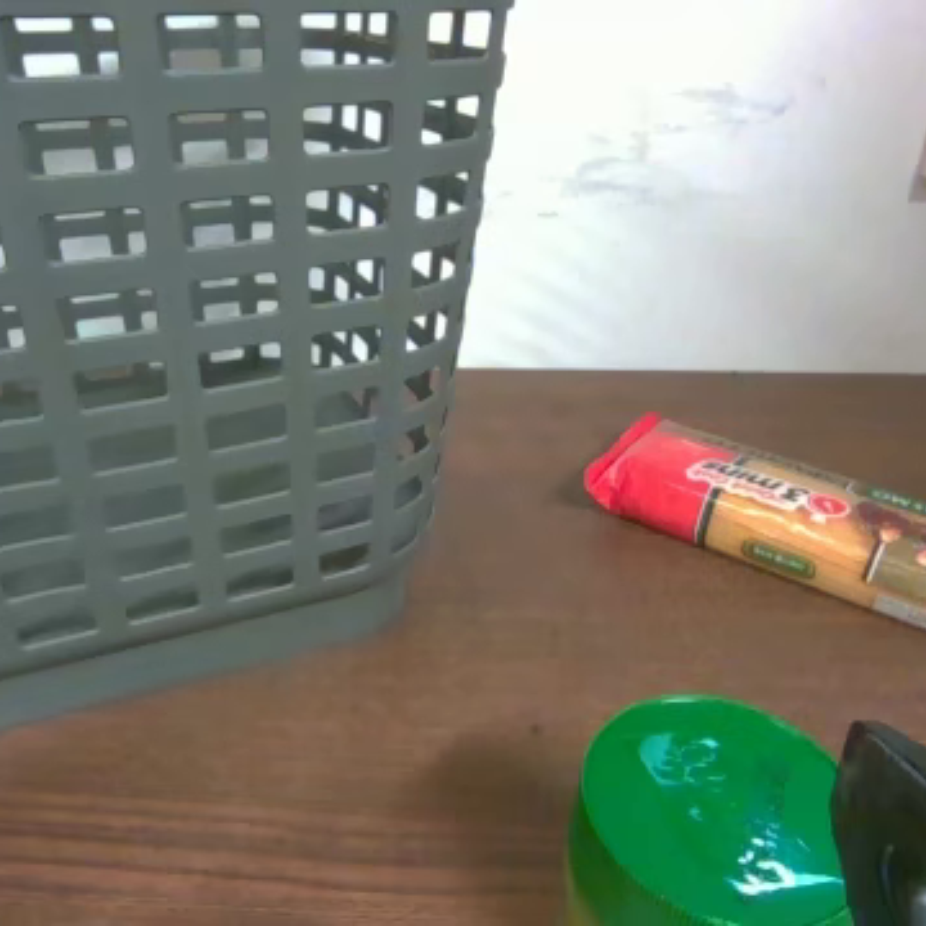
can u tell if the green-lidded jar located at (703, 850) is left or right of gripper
Right
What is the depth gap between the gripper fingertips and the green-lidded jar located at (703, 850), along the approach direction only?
5.8 centimetres
